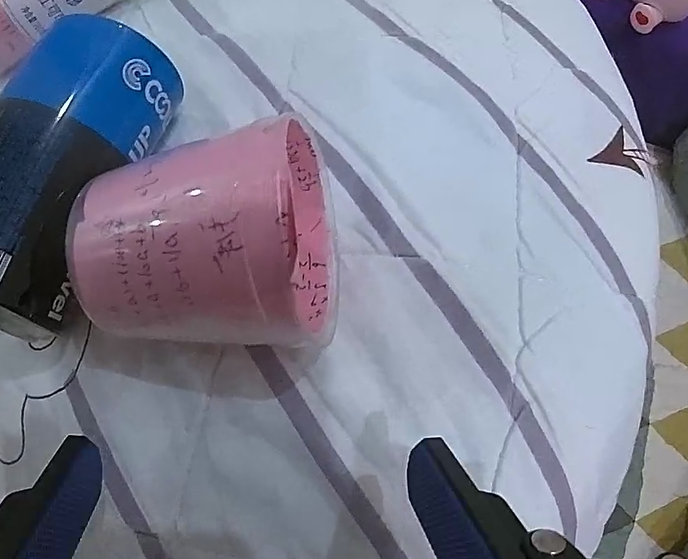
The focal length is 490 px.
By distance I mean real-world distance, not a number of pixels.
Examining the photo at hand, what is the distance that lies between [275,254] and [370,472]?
8.0cm

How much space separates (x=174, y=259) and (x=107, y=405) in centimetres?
7.5

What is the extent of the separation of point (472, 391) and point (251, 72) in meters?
0.16

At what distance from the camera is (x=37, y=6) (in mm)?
183

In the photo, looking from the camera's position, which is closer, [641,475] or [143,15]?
[143,15]

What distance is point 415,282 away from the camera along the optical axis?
16.7cm

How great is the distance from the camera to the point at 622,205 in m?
0.18

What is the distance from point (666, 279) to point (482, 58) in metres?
0.47

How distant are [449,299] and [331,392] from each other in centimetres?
5.0

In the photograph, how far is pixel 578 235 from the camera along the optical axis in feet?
0.57

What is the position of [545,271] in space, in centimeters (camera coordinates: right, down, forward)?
(7.3, -0.4, 16.9)

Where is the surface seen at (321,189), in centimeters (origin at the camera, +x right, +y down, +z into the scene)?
(-0.7, -2.9, 15.7)

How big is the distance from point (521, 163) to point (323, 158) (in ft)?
0.26

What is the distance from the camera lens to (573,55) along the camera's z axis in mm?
205

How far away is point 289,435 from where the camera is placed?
0.493 ft

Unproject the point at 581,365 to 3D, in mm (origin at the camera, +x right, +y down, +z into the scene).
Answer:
(85, 28, 159)

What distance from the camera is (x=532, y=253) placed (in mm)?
171

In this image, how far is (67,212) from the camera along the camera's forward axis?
0.446 feet

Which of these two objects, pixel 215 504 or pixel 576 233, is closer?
pixel 215 504

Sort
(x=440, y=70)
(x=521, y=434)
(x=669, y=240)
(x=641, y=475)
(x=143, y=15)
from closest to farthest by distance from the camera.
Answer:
(x=521, y=434) < (x=440, y=70) < (x=143, y=15) < (x=641, y=475) < (x=669, y=240)

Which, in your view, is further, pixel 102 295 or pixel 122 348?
pixel 122 348

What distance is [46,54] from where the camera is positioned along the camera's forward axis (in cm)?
13.7

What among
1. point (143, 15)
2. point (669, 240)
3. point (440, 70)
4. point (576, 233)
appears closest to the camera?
point (576, 233)
